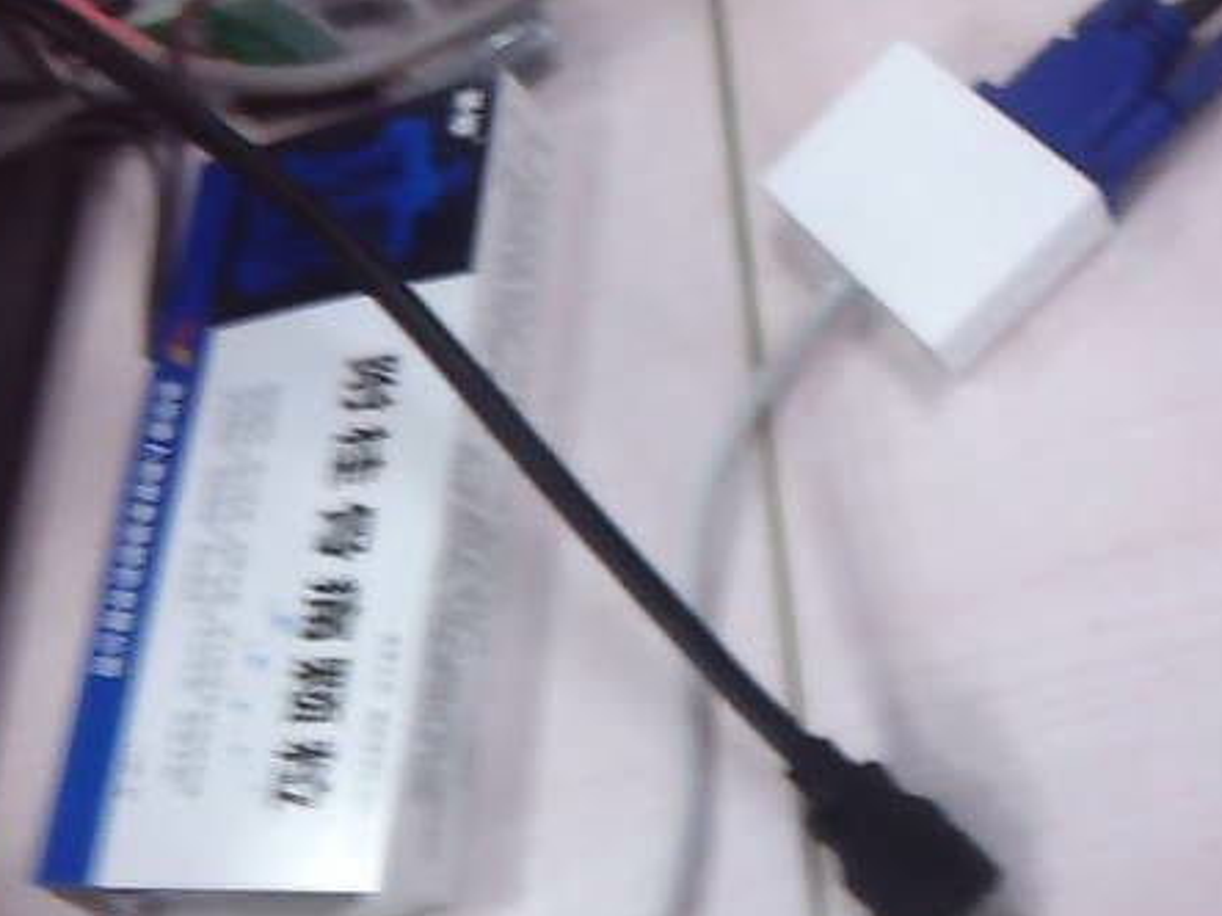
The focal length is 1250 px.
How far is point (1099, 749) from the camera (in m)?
0.20
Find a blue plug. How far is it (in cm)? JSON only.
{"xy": [1118, 86], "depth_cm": 22.1}
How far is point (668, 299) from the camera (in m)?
0.27
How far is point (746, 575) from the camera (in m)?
0.24
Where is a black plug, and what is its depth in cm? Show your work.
Pixel: (922, 878)
Endpoints: (861, 901), (945, 817)
Apparent size = sqrt((945 - 861)^2 + (901 - 817)^2) = 119 px
Physical size ≈ 1.9 cm
Distance = focal length * physical size / apparent size = 1250 * 1.9 / 119 = 20.0 cm
